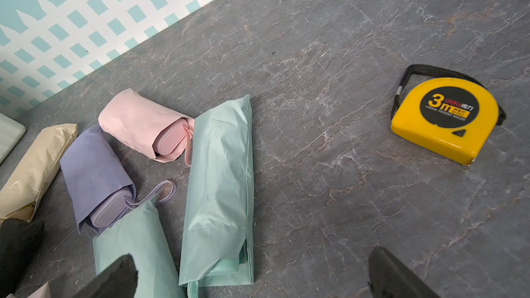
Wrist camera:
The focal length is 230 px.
**Would the jaws have to travel up or down in the wrist-cam image to be aimed directly at the yellow tape measure?**
Direction: up.

**Sideways distance, fingertips to the yellow tape measure?**
Looks like 5.9 in to the right.

**In the direction the gripper is pointing, how far off is the yellow tape measure?**
Approximately 4.0 in.

